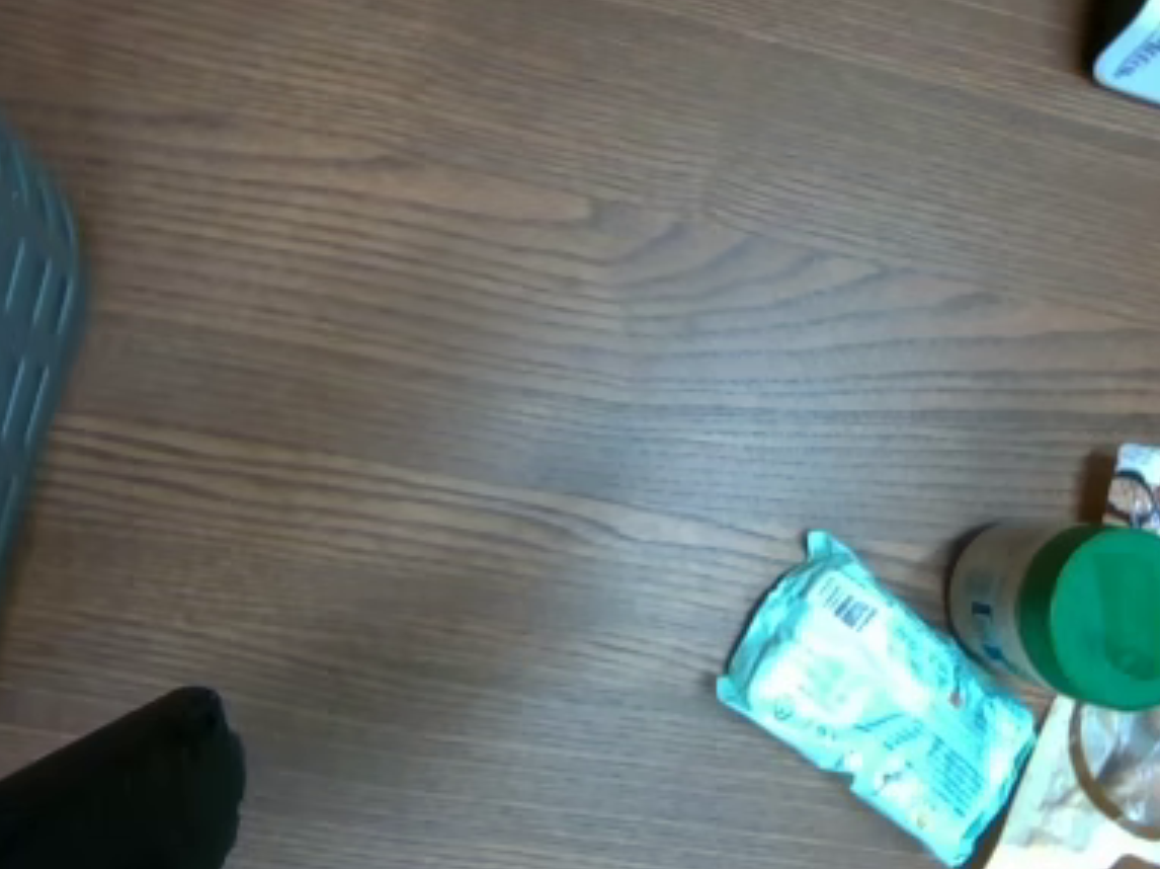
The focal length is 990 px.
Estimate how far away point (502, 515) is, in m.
0.392
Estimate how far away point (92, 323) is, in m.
0.368
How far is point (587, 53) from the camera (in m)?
0.419
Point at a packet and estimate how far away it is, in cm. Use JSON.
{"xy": [848, 679], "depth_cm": 39.0}
